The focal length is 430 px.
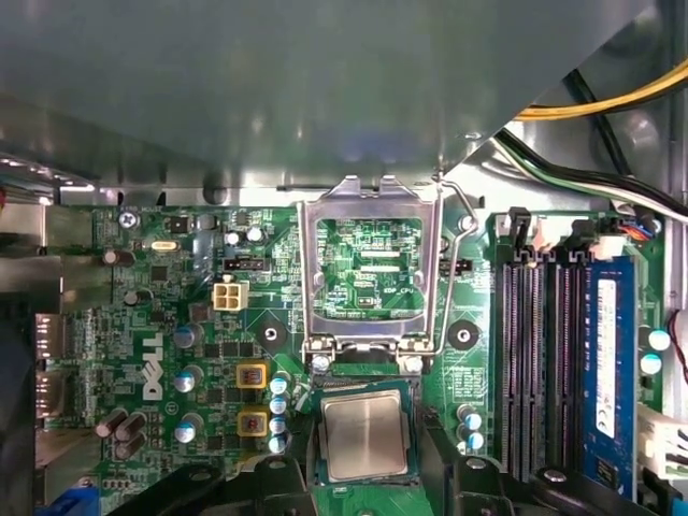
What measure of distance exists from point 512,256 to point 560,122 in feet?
0.21

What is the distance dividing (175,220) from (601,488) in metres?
0.16

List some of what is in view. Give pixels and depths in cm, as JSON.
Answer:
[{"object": "green motherboard", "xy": [162, 324], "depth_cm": 16.6}, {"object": "cpu", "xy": [366, 435], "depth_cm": 15.7}]

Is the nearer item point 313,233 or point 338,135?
point 338,135

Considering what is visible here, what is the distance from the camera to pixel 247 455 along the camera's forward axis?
164mm

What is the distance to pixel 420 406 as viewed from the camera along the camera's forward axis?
0.16 meters

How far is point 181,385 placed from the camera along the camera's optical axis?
158 mm

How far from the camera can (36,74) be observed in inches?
2.74

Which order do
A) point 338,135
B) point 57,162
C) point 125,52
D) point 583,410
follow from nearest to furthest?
point 125,52, point 338,135, point 57,162, point 583,410

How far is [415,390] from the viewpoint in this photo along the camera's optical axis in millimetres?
161

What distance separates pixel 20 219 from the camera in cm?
13.6

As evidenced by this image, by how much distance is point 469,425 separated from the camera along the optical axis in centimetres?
15.9

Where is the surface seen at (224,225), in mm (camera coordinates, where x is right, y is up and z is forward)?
(-47, 15, 165)

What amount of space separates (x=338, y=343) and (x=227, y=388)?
4.7 centimetres

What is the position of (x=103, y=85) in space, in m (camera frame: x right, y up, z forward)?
(-0.042, 0.031, 0.074)

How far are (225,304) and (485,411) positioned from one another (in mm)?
109

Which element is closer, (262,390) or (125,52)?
(125,52)

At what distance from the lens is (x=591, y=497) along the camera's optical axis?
0.10 metres
